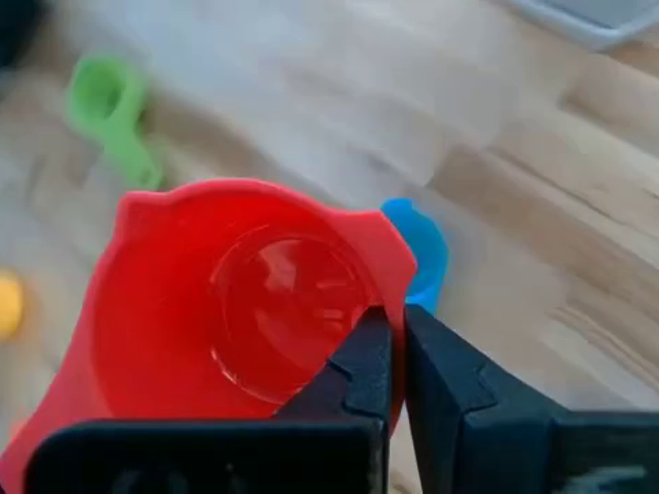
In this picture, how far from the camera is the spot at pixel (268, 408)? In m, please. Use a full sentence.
From where the picture was taken, the spot at pixel (268, 408) is about 0.139 meters away.
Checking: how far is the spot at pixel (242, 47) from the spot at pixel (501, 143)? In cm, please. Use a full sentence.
Measured in 3D, the distance from the spot at pixel (242, 47) to the spot at pixel (501, 143) is 23.8 centimeters.
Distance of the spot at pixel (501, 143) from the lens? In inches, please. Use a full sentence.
The spot at pixel (501, 143) has a depth from the camera of 11.9 inches.
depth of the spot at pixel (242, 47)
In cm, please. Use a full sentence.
The spot at pixel (242, 47) appears at a camera distance of 39.1 centimeters.
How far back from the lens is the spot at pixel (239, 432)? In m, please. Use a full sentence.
From where the picture was taken, the spot at pixel (239, 432) is about 0.034 meters away.
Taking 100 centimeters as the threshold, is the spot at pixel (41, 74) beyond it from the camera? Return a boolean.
False
